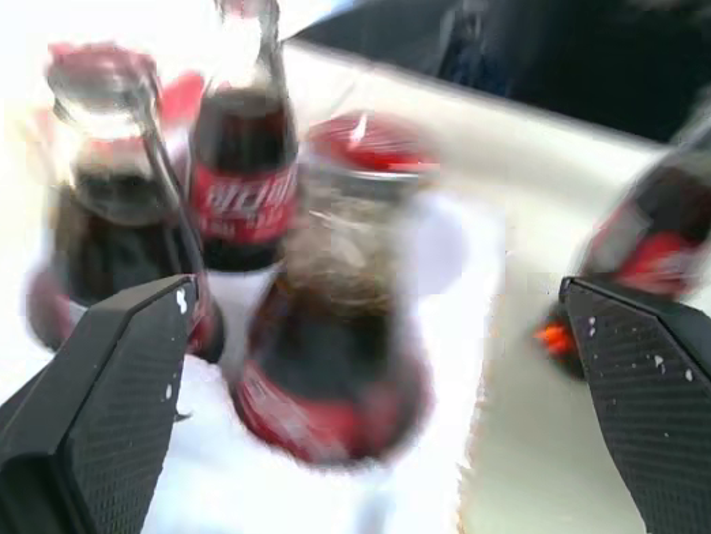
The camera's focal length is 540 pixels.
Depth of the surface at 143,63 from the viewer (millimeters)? 143
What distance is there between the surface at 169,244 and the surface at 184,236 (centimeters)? 0.8
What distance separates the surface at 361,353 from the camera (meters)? 0.149
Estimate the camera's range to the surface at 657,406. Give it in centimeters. 7.7
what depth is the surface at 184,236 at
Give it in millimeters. 174
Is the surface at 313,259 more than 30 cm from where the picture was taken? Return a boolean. false
